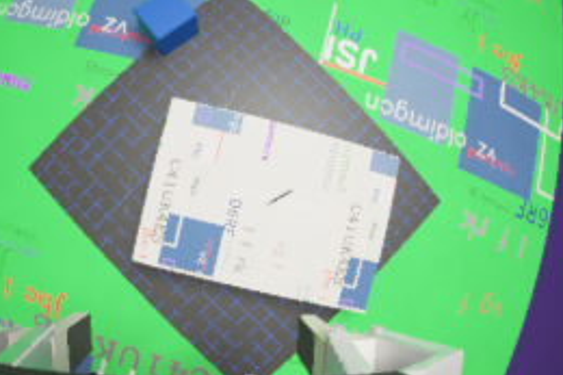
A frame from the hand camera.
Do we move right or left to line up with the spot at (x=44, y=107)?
Going by the photo, left.
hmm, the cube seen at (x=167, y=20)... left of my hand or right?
Left, as far as I can tell.
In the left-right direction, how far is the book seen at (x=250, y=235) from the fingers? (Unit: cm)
3.6 centimetres right, approximately.
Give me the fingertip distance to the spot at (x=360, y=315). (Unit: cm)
Close to 23.6 centimetres.
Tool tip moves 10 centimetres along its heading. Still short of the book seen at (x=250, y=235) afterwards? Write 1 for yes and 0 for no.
1
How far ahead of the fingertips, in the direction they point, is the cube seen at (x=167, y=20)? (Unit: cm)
Looks like 13.9 centimetres.
